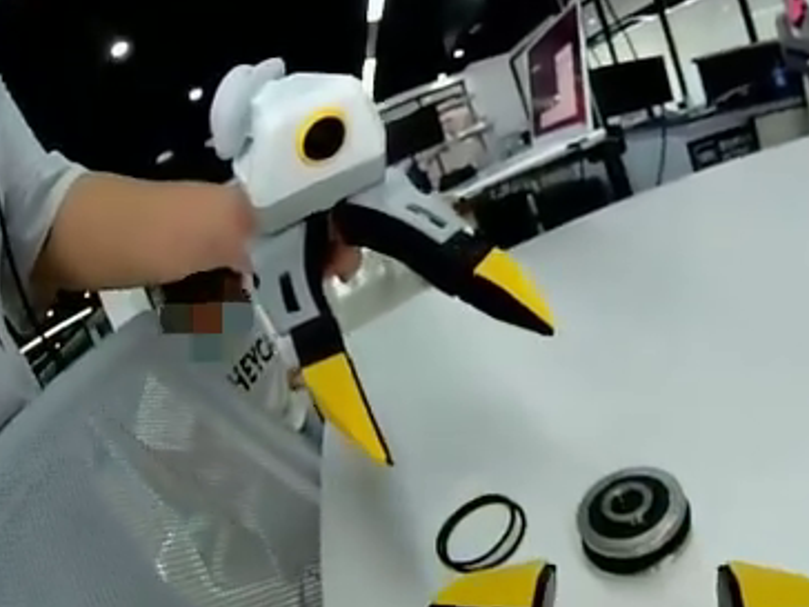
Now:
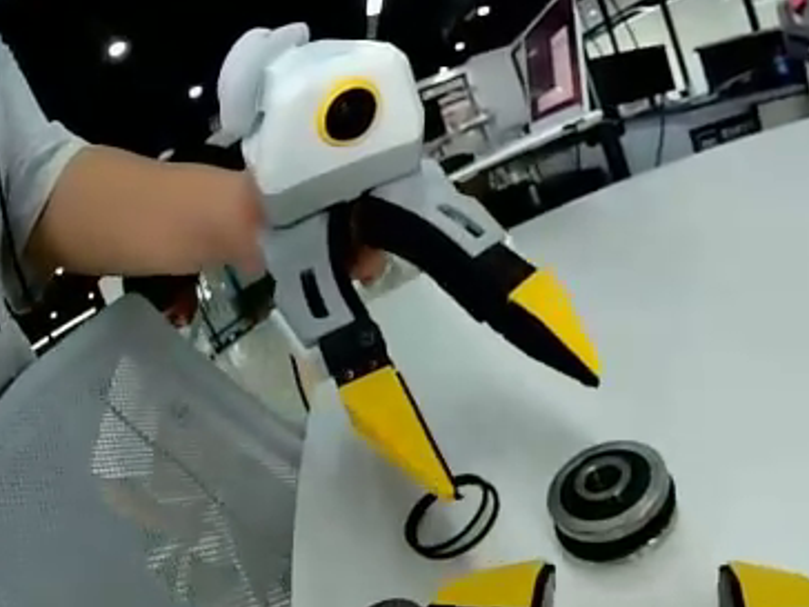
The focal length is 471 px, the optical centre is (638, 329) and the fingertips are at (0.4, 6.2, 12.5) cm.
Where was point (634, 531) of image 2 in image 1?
[655, 549]
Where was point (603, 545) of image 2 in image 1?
[626, 561]
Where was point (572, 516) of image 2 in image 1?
[599, 535]
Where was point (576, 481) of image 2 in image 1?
[603, 503]
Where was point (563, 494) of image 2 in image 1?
[591, 515]
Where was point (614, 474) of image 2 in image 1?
[637, 498]
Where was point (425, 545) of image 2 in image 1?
[456, 561]
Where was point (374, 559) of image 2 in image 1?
[407, 575]
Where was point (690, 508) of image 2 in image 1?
[700, 526]
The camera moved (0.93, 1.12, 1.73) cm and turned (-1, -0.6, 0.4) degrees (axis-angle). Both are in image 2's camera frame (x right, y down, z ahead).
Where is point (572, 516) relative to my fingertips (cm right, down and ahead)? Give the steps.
Match in image 1: (599, 535)
Lens distortion: small
Without the rotation = (599, 535) rotated by (1, 0.6, -0.4) degrees = (606, 525)
Shift in x = 606 - 572 = 34 px
Pixels from centre = 606 - 638 = -32 px
Depth = (focal length · move right - pixels from centre · move ahead) / shift = (471 · 0.93 - (-32) · 1.73) / 34 = (438.03 - (-55.36)) / 34 = 493.39 / 34 = 14.5 cm
Right of the camera ≈ -2.2 cm
Down from the camera ≈ 6.1 cm
Offset = (right, down, depth) - fingertips = (-2.2, 6.1, 14.5) - (0.4, 6.2, 12.5) = (-2.6, -0.1, 2.0) cm
Is that point where the fingertips would close? no
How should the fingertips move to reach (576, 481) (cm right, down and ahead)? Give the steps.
Match in image 1: (603, 503)
Lens distortion: small
Without the rotation = (603, 503) rotated by (1, 0.6, -0.4) degrees = (609, 494)
Shift in x = 609 - 576 = 33 px
Pixels from centre = 609 - 638 = -29 px
Depth = (focal length · move right - pixels from centre · move ahead) / shift = (471 · 0.93 - (-29) · 1.73) / 33 = (438.03 - (-50.17)) / 33 = 488.2 / 33 = 14.8 cm
Right of the camera ≈ -2.0 cm
Down from the camera ≈ 5.0 cm
Offset = (right, down, depth) - fingertips = (-2.0, 5.0, 14.8) - (0.4, 6.2, 12.5) = (-2.4, -1.2, 2.3) cm
Is that point where the fingertips would close? no
